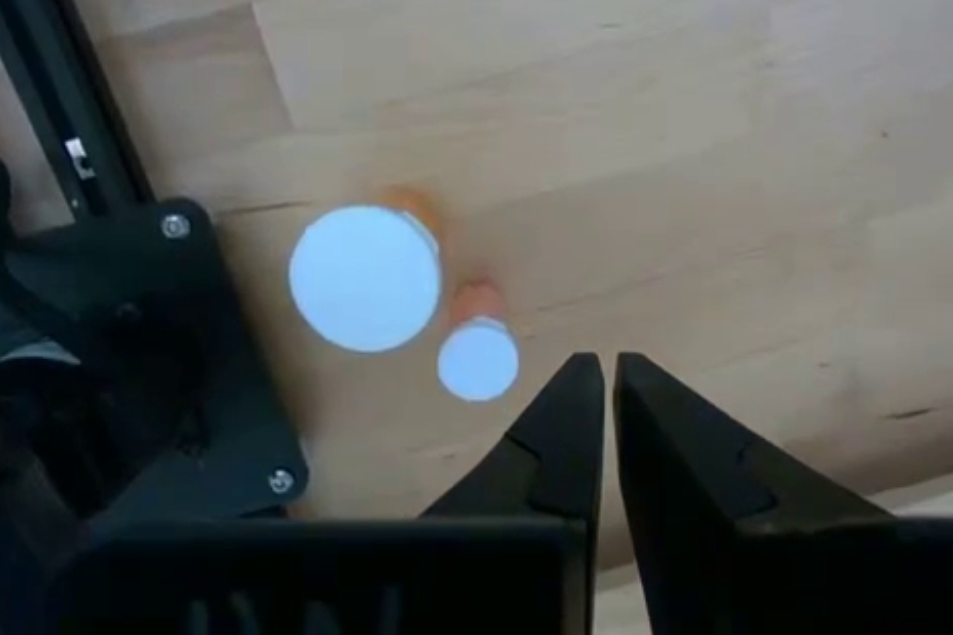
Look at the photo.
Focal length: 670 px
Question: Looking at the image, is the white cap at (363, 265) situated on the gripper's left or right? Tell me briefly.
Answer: The lateral correction needed for the white cap at (363, 265) is to the left.

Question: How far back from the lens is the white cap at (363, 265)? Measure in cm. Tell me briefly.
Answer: The range from the camera to the white cap at (363, 265) is 20.0 centimeters.

